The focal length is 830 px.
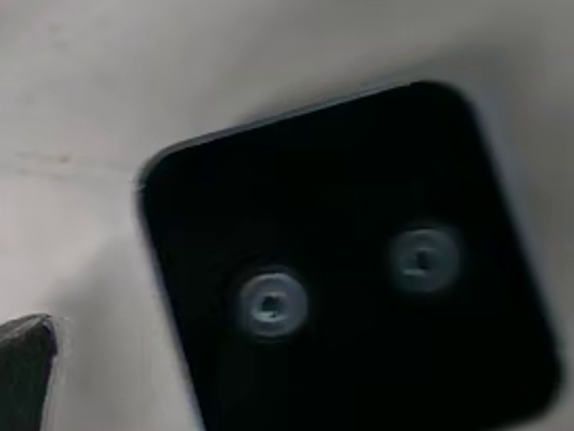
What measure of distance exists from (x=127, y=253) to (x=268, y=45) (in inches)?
1.48

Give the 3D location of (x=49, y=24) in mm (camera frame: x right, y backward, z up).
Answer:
(-36, -127, 29)

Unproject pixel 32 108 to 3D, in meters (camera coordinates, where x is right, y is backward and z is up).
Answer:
(-0.038, -0.124, 0.016)

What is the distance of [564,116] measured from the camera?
12.3cm

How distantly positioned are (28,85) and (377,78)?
0.170 feet

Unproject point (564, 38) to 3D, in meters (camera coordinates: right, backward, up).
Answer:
(0.041, -0.127, 0.026)

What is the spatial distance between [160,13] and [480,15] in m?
0.048

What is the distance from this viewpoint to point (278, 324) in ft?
0.352

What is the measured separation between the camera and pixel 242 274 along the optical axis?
11.1cm

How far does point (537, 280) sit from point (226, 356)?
43mm

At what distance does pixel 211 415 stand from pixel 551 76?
70 millimetres

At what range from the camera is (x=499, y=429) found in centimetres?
10.4

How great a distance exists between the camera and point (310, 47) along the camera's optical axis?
12.6 centimetres

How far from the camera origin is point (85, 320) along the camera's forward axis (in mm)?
113

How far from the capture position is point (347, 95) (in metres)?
0.123

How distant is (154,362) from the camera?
4.30 inches

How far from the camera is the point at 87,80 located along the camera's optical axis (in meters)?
0.125
